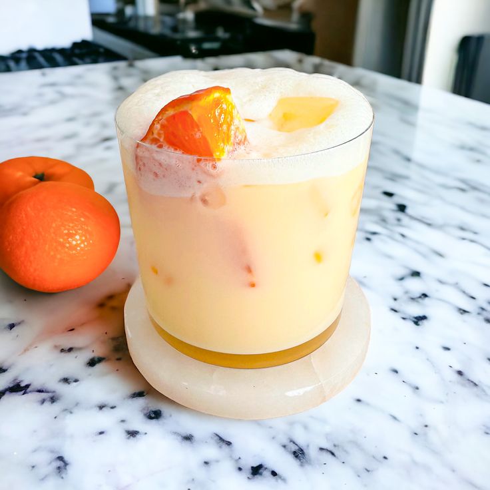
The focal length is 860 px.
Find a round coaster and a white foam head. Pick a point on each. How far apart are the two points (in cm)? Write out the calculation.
Round coaster: pixel (250, 383), depth ≈ 32.6 cm
White foam head: pixel (261, 138), depth ≈ 30.8 cm
Gap in the image plane ≈ 9.1 cm
Depth gap = 32.6 - 30.8 = 1.8 cm
Total distance = sqrt(gap in the image plane^2 + depth gap^2) = sqrt(9.1^2 + 1.8^2) = 9.3 cm
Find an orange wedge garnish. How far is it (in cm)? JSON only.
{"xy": [199, 124], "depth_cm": 28.5}
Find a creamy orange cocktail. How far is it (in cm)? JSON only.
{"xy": [246, 212], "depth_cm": 29.3}
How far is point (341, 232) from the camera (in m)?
0.320
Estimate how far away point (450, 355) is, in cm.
36.3
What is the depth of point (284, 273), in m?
0.308
